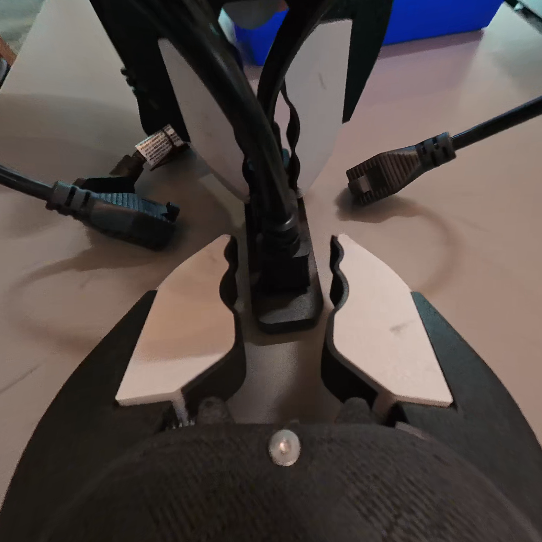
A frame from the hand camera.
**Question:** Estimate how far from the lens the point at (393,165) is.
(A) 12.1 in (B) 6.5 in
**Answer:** B

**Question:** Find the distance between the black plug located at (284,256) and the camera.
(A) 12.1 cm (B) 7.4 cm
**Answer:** A

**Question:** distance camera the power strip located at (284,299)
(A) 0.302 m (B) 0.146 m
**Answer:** B

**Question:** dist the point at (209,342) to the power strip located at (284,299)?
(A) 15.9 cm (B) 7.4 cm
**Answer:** B

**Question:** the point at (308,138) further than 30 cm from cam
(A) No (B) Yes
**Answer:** A

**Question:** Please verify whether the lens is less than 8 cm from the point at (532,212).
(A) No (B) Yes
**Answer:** A

